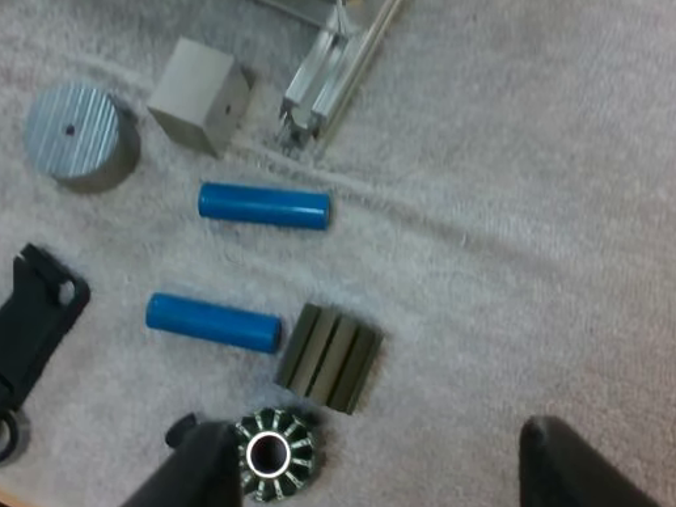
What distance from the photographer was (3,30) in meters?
0.44

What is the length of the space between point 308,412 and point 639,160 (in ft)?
0.66

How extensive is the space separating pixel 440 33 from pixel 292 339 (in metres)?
0.18

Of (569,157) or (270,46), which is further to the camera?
(270,46)

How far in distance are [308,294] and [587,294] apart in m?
0.13

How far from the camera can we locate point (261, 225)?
1.329ft

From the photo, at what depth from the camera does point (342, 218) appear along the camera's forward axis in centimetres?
40.1

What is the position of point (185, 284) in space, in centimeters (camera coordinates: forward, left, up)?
(40.3, 7.7, -1.6)

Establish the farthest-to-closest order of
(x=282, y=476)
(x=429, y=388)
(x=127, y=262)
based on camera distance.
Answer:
1. (x=127, y=262)
2. (x=429, y=388)
3. (x=282, y=476)

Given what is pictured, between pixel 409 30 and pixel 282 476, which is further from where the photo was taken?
pixel 409 30

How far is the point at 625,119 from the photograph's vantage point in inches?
15.53

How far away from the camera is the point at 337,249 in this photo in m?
0.40

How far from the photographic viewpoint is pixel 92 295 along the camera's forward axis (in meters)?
0.41

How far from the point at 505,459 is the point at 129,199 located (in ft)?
0.74

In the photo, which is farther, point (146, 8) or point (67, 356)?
point (146, 8)

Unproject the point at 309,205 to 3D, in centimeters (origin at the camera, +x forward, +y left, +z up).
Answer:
(38.9, 1.4, 2.4)

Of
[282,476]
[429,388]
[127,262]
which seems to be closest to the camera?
[282,476]

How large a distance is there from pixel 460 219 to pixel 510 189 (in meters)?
0.03

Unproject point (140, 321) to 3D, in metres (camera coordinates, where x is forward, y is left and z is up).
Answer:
(0.402, 0.099, -0.034)

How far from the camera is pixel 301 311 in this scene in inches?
14.70

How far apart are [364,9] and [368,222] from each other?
0.10 metres

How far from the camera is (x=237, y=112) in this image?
1.339 feet

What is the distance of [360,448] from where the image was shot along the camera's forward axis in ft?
1.25
